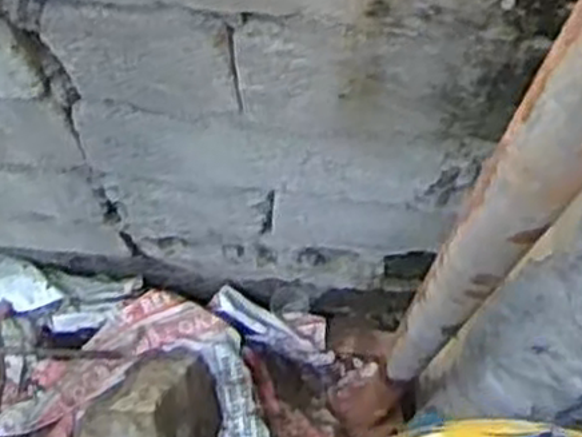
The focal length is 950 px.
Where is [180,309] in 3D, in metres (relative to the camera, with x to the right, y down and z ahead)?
(-0.187, 0.153, 1.622)

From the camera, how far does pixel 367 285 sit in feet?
5.078

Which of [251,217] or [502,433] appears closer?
[502,433]

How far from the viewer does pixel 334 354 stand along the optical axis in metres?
1.695

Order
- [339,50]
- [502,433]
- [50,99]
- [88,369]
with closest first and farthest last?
[502,433] < [339,50] < [50,99] < [88,369]

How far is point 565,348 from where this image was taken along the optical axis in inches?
37.68

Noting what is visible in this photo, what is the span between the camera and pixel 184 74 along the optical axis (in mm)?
860

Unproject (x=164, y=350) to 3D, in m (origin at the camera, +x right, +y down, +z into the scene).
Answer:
(-0.214, 0.224, 1.627)

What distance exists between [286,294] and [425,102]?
80.6 centimetres

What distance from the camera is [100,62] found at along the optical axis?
2.811 feet

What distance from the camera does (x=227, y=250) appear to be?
1.480m

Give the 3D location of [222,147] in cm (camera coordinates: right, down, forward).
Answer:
(-7.5, -7.8, 103.7)

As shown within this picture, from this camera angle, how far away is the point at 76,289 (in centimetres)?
161.1

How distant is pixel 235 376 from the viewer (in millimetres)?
1592

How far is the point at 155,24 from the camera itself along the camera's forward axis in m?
0.781

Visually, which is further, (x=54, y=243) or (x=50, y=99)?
(x=54, y=243)

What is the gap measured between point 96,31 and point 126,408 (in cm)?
81.9

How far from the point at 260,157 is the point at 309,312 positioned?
632 millimetres

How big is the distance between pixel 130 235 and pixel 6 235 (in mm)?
187

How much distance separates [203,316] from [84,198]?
0.442 meters

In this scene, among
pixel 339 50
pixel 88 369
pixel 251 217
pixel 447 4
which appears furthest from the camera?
pixel 88 369

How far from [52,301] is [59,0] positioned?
892mm

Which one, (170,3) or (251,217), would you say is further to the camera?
(251,217)
